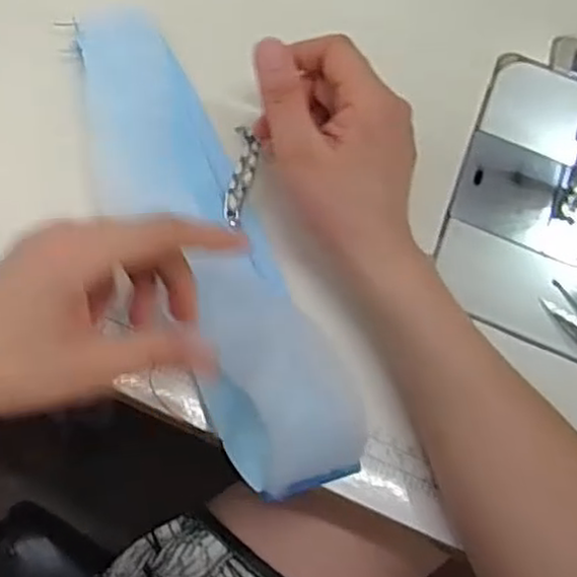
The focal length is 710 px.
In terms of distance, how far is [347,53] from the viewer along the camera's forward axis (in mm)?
377

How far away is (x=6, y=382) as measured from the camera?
0.28m

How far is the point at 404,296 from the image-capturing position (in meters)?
0.37

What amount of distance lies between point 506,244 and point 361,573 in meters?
0.22

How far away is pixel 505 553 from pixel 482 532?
1.2 cm

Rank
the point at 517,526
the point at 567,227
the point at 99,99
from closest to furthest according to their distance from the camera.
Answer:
the point at 517,526
the point at 99,99
the point at 567,227

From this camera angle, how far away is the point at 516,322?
437 millimetres

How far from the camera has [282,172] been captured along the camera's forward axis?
368mm

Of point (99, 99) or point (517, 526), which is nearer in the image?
point (517, 526)

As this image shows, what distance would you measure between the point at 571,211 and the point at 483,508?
0.19 metres

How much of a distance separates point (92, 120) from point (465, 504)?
0.931 feet

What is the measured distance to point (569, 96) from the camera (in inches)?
18.64

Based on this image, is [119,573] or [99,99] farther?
[119,573]

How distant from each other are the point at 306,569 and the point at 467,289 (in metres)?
0.20

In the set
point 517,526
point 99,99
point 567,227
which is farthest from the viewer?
point 567,227

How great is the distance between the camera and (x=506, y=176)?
0.46 metres

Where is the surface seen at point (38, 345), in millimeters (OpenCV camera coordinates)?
(-104, 23, 283)

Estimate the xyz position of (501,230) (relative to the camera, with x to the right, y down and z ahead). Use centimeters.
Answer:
(12.2, -3.7, 44.9)

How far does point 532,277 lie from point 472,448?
0.411 ft

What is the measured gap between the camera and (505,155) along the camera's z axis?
1.502 ft

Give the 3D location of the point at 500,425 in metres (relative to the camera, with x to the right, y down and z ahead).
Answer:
(0.095, 0.062, 0.362)

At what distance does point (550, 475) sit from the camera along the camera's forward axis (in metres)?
0.36
